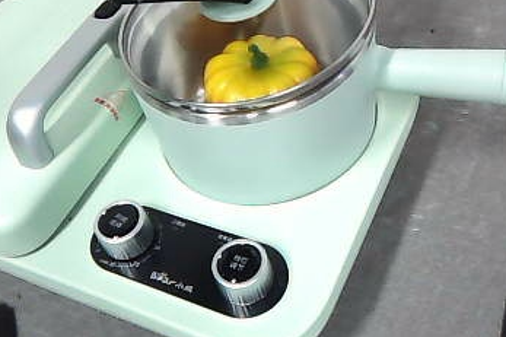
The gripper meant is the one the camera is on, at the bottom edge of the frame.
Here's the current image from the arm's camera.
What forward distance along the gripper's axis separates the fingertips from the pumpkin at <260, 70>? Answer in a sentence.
Moving straight along its axis, the tool tip reaches the level of the pumpkin at <260, 70> after 12.4 in.

